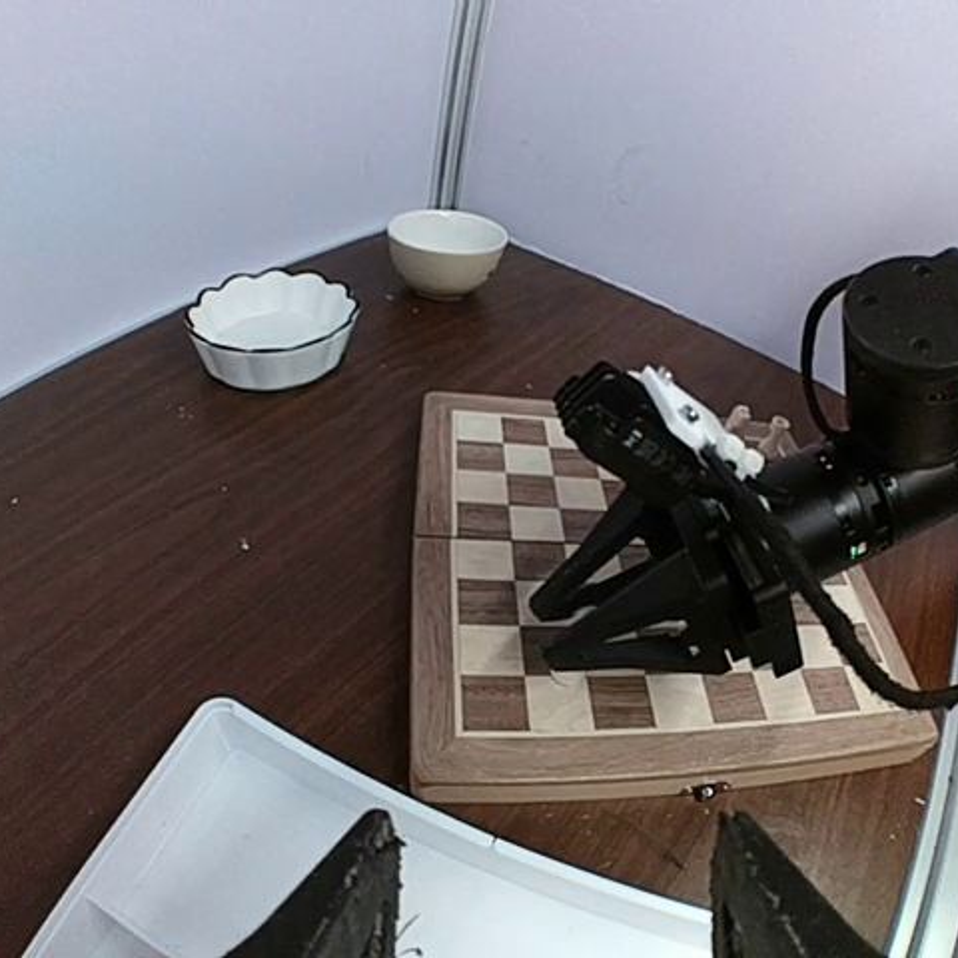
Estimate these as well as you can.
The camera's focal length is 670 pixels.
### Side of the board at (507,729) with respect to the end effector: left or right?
left

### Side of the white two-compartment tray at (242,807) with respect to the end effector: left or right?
left

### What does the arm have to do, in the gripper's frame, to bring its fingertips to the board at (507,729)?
0.02 metres left / 0.13 metres down / 0.16 metres forward

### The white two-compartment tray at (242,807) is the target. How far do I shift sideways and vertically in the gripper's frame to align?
0.14 metres left / 0.14 metres down

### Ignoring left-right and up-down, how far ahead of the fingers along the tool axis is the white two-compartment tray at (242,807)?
0.11 metres

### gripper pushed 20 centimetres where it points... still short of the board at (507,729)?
no

